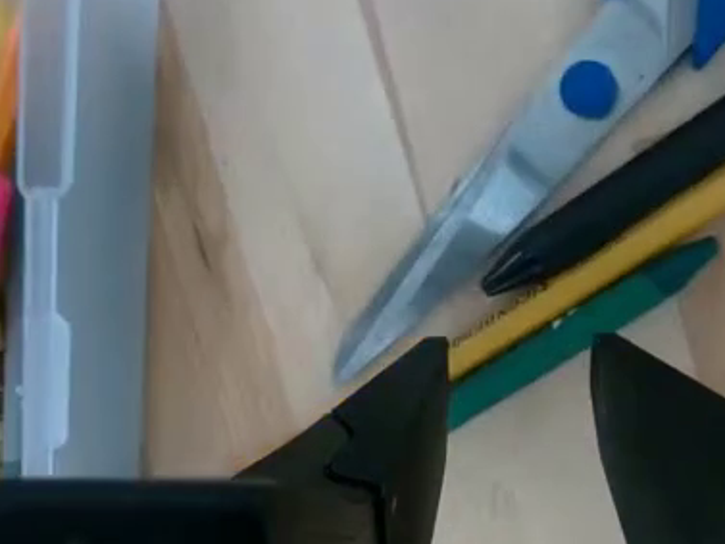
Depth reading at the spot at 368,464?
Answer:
64 millimeters.
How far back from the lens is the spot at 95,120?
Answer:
127 millimeters.
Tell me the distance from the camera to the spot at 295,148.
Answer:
139 millimeters.
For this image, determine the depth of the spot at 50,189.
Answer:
121 millimeters.
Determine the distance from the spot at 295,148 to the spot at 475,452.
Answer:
76 millimeters.
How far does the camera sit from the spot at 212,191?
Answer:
148 millimeters.
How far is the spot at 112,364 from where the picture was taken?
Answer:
143 millimeters.
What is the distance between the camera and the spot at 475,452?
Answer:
131 millimeters.
